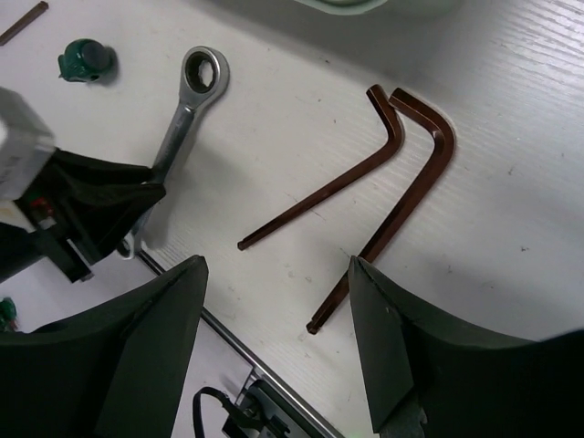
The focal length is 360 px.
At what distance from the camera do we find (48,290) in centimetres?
56.7

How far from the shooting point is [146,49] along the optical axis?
29.9 centimetres

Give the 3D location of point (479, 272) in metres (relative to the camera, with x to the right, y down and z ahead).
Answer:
(0.106, 0.027, 0.201)

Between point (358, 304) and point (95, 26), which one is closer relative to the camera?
point (358, 304)

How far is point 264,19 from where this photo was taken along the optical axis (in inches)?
9.15

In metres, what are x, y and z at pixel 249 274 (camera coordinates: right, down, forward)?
(-0.036, 0.042, 0.303)

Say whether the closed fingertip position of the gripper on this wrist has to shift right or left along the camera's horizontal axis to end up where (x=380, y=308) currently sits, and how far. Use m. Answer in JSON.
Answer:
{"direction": "right", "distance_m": 0.031}

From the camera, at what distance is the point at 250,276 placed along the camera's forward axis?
0.303 metres

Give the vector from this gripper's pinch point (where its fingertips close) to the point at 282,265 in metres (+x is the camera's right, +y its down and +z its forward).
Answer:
(-0.001, 0.016, 0.131)

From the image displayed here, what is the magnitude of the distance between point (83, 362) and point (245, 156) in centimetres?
22.3

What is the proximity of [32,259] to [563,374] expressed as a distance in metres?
0.272

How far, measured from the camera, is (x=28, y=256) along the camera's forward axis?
0.734ft

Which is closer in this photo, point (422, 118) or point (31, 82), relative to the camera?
point (422, 118)

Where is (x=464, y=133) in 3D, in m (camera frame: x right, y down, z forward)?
(0.091, -0.048, 0.187)

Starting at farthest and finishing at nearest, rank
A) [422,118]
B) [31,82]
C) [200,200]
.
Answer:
[31,82] → [200,200] → [422,118]

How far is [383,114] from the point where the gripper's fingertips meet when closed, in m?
0.111

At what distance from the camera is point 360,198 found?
229 millimetres

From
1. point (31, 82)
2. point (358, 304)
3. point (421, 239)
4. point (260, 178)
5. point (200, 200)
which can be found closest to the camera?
point (358, 304)

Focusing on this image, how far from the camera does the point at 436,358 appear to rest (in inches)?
2.45

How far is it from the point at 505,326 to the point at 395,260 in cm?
7.1

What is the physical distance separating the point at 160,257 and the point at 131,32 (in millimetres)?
210

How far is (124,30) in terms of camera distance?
308 millimetres

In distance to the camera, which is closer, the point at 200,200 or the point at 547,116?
the point at 547,116

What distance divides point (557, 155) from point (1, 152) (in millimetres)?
254

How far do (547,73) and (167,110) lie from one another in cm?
26.7

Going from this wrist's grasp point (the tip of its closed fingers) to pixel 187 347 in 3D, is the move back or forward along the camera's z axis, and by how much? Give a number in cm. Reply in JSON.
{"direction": "back", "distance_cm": 2.5}

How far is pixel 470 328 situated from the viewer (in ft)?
0.255
